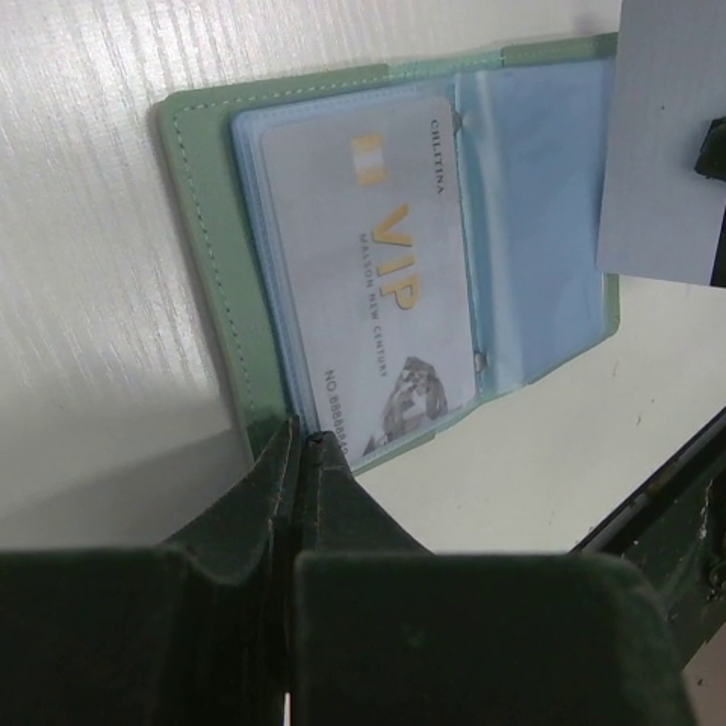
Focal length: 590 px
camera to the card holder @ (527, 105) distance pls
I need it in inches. That's 6.4 inches.
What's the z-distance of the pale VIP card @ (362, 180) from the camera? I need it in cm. 13.9 centimeters from the camera.
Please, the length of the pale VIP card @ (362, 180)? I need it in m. Roughly 0.087 meters.
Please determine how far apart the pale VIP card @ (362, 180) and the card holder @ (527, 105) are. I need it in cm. The distance is about 6.0 centimeters.
